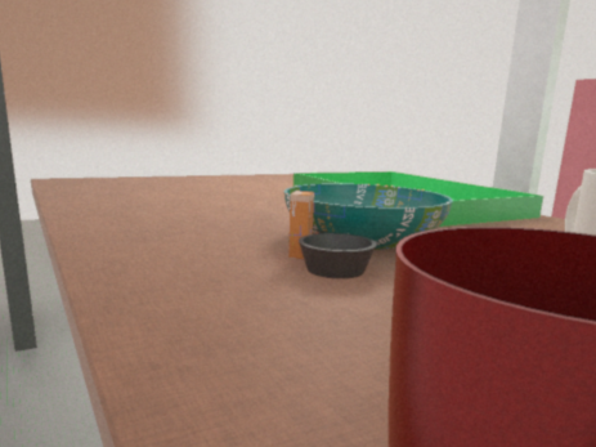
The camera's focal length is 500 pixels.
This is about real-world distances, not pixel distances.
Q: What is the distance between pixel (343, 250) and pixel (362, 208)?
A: 0.070 m
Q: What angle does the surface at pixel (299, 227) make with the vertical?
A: 0 deg
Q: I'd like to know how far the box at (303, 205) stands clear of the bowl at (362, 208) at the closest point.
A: 0.006 m
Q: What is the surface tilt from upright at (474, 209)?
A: 0 deg
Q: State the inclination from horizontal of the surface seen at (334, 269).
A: 71 deg
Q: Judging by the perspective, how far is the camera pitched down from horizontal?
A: 11 deg
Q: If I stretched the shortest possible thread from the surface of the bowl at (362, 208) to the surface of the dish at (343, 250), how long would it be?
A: 0.012 m
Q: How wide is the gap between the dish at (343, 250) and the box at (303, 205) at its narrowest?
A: 0.006 m
